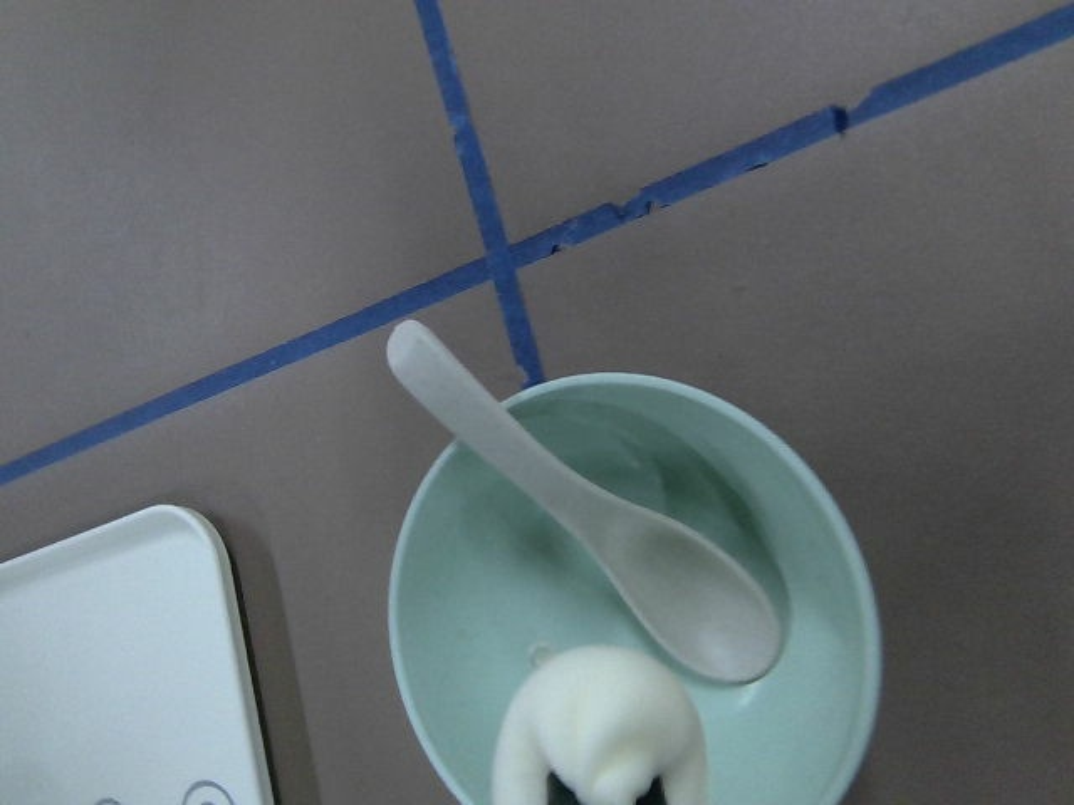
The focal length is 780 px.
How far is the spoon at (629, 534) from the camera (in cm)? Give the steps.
Real size ≈ 15.2 cm
Edge pixels: (416, 321), (767, 672)
Apparent size = √((767 − 416)² + (672 − 321)²) = 496 px
Distance from the camera = focal length × real size ÷ apparent size = 780 × 15.2 ÷ 496 = 23.9 cm
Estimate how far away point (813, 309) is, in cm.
25.0
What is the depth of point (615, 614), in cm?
26.2
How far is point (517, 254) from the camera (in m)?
0.295
